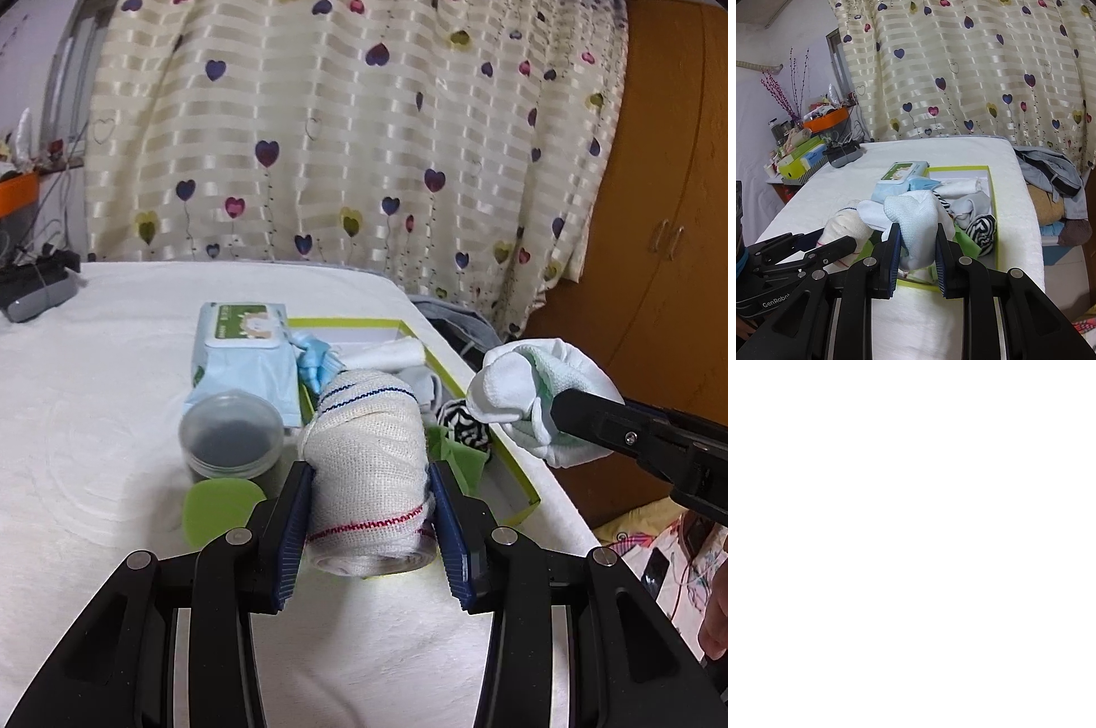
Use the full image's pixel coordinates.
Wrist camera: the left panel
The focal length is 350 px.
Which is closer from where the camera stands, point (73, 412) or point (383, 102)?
point (73, 412)

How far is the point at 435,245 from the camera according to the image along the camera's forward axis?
3.003ft

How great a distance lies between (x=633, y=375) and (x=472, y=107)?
32.11 inches

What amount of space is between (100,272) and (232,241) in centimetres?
32.5

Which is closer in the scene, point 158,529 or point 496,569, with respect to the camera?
point 496,569

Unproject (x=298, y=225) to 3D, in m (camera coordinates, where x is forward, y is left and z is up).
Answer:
(0.697, 0.141, 0.301)

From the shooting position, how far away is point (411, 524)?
9.1 cm

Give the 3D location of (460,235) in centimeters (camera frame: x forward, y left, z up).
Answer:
(87.1, -26.1, 35.3)

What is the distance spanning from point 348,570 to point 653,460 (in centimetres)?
11.2

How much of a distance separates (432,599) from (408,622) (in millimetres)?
25

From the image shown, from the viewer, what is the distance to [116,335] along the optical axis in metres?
0.335

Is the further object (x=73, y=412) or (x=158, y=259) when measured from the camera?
(x=158, y=259)

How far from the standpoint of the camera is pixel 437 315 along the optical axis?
80.5 centimetres

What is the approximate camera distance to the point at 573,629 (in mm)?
48

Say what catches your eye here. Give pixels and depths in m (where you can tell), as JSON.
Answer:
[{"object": "rolled cream cloth", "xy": [370, 443], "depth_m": 0.106}, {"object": "green box", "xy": [515, 477], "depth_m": 0.259}, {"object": "round lidded jar", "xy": [230, 437], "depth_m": 0.200}, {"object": "white table", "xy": [61, 449]}, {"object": "green disc", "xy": [218, 510], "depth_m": 0.155}]

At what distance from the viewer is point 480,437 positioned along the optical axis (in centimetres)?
28.1

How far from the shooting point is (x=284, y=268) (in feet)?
1.905

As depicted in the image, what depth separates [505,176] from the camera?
30.87 inches
